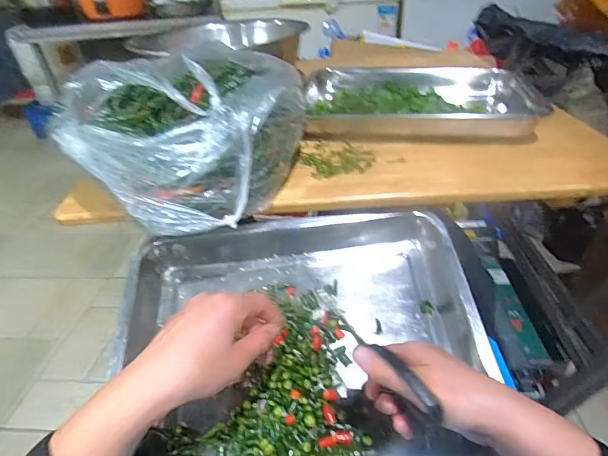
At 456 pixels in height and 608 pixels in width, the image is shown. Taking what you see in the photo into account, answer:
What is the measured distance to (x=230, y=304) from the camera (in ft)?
1.049

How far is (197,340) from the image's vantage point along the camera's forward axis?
30.0 cm

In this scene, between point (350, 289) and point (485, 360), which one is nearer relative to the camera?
point (485, 360)

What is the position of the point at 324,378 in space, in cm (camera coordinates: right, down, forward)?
(2.2, 16.4, 43.0)

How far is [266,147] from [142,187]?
14.7 centimetres

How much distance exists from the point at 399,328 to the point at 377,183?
181 millimetres

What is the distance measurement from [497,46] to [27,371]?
192.8 centimetres

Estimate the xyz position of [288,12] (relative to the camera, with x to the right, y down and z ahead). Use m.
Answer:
(-0.080, -1.120, 2.037)

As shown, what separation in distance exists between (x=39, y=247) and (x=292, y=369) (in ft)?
5.700

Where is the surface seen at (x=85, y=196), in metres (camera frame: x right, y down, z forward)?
(-0.297, -0.042, 0.535)

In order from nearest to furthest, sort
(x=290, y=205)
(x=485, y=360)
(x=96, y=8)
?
(x=485, y=360) → (x=290, y=205) → (x=96, y=8)

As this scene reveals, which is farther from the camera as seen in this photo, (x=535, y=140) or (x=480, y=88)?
(x=480, y=88)

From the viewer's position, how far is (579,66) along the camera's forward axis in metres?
1.117

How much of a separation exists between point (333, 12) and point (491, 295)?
5.421 feet

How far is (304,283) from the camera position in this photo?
1.651ft

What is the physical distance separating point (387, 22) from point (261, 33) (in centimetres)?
139.4

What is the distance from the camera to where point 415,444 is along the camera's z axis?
0.390 metres

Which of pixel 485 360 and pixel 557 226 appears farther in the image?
pixel 557 226

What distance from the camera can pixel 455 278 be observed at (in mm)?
453

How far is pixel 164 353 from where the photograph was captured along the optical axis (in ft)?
0.956

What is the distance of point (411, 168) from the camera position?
0.527 metres

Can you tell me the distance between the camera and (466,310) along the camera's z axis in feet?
1.406

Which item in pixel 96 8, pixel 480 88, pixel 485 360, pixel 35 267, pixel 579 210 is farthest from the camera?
pixel 96 8
